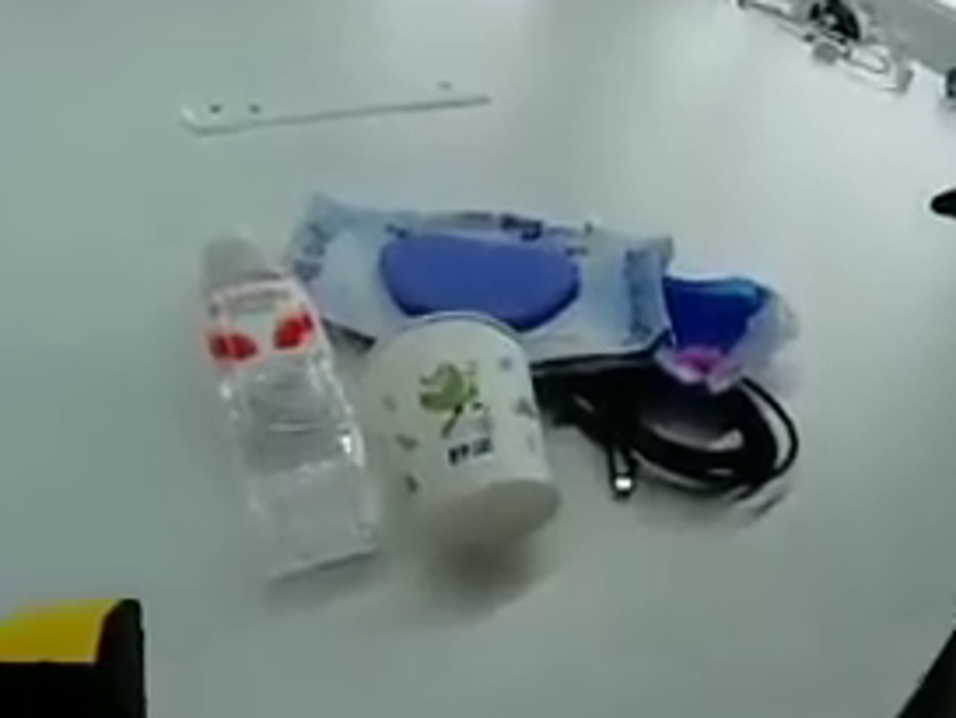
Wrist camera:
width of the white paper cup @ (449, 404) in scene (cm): 6.0
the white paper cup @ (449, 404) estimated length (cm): 9.3
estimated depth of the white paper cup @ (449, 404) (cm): 27.6
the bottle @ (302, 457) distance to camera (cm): 25.3
